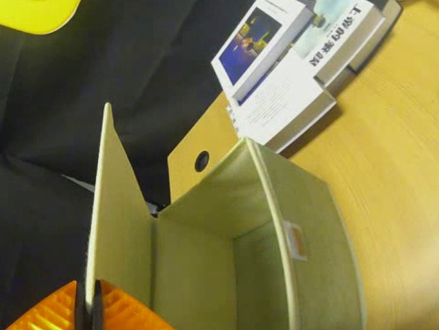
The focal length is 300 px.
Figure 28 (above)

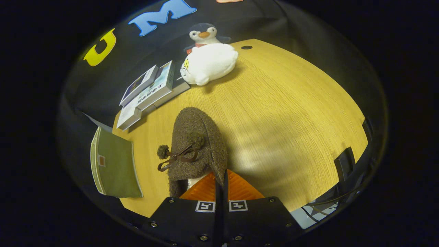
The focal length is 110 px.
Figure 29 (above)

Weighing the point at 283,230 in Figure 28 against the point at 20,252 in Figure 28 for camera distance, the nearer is the point at 283,230 in Figure 28.
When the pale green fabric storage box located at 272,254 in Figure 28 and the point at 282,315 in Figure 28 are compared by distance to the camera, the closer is the point at 282,315 in Figure 28.
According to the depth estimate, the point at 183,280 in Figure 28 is 37.3 centimetres from the camera.
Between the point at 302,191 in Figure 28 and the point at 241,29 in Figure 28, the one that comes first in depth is the point at 302,191 in Figure 28.
